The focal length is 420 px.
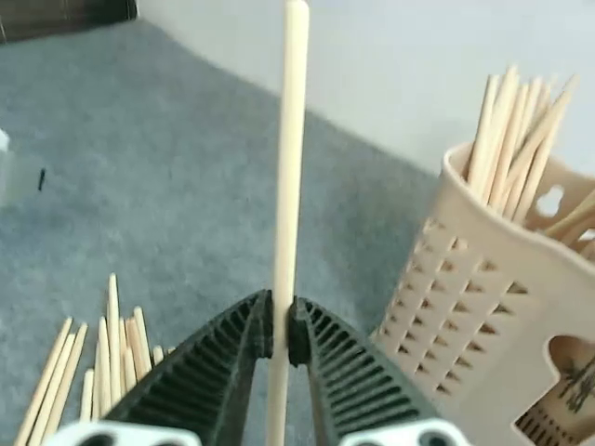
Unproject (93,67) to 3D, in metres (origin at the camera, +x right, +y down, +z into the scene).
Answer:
(-0.270, -0.196, 0.527)

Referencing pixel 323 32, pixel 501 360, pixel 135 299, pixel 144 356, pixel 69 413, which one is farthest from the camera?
pixel 323 32

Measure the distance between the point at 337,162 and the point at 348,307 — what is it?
19.3cm

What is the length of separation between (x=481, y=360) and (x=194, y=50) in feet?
1.856

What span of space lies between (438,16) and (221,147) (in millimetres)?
246

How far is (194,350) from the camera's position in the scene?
98 millimetres

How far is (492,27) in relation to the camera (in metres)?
0.369

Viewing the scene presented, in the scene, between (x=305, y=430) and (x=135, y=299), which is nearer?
(x=305, y=430)

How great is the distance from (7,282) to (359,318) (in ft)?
0.811

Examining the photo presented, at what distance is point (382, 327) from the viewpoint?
0.271m

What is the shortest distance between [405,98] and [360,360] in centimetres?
40.3

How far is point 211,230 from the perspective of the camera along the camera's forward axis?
35.3 cm

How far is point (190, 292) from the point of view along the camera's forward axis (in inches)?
12.02

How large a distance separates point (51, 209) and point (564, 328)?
36.0cm

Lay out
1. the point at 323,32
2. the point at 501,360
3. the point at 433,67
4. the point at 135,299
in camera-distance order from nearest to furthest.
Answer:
1. the point at 501,360
2. the point at 135,299
3. the point at 433,67
4. the point at 323,32

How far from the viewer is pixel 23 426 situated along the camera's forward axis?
223 mm

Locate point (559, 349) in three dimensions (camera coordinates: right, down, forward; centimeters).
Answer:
(10.8, 5.5, 18.2)

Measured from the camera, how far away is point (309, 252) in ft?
1.160

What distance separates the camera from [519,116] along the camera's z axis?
212 mm

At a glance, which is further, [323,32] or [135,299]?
[323,32]

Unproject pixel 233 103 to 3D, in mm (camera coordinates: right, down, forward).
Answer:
(-92, -148, 517)

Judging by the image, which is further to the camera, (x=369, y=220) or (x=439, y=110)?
(x=439, y=110)

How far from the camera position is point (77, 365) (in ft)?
0.836
